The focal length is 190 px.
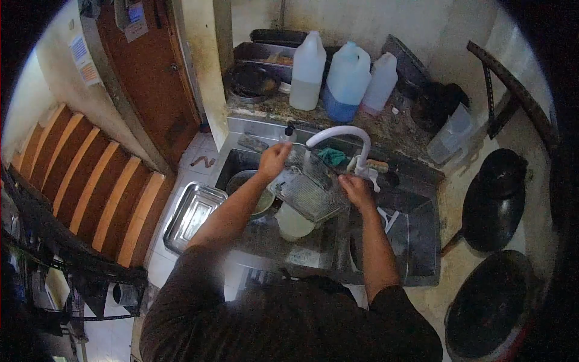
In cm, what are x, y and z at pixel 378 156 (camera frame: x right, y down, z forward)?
(45.1, -14.4, 78.1)

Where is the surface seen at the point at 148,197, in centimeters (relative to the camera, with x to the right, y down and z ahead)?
(-121.0, 9.6, 134.6)

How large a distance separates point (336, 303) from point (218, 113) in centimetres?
89.6

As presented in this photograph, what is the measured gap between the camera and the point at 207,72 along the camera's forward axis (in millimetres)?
602

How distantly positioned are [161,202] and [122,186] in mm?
443

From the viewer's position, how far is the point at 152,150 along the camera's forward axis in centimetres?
122.0

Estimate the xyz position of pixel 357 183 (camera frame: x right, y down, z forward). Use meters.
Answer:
(0.214, -0.010, 0.500)

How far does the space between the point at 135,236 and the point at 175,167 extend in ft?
2.555

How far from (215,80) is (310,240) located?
82.6cm

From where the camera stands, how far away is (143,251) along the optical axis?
1275 mm

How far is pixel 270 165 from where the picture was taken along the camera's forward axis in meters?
0.491

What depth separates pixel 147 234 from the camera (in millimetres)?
1345

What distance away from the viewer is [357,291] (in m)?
0.516

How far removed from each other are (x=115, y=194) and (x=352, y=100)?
5.954 ft

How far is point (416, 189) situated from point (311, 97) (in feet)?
2.399

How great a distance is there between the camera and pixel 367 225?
0.459 m

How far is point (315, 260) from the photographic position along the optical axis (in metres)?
0.823

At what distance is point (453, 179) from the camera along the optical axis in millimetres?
655

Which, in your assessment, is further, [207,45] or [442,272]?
[442,272]
